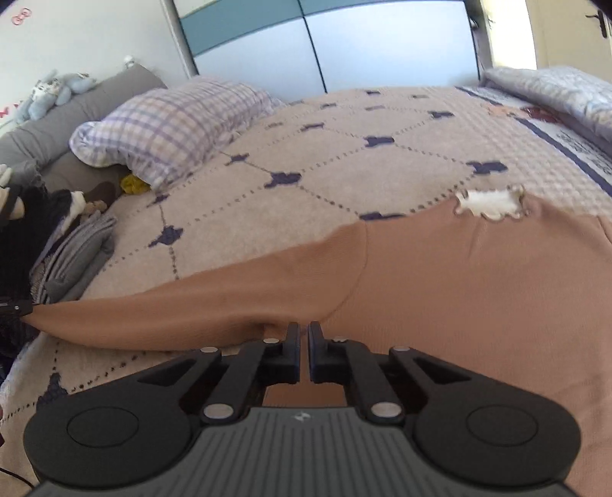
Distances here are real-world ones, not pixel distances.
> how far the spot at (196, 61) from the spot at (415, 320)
188.8 cm
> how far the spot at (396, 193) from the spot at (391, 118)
37.3 cm
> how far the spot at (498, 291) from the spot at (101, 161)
88.4 cm
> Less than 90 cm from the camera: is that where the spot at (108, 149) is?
yes
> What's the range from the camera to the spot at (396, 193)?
33.0 cm
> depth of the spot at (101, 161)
61.7 cm
